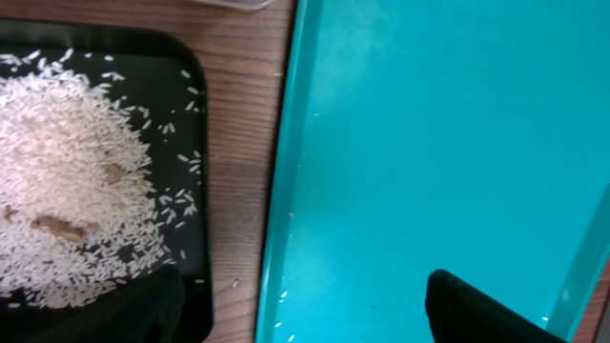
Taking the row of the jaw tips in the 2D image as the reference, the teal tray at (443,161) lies above it.
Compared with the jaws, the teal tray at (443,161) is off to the right.
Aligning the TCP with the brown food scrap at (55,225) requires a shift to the left.
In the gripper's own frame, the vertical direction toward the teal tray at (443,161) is down.
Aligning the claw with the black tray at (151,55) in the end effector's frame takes 9 centimeters left and 5 centimeters up.
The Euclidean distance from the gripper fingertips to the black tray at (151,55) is 15 centimeters.
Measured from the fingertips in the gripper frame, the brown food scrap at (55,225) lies 15 centimeters left, 4 centimeters down and 8 centimeters forward.
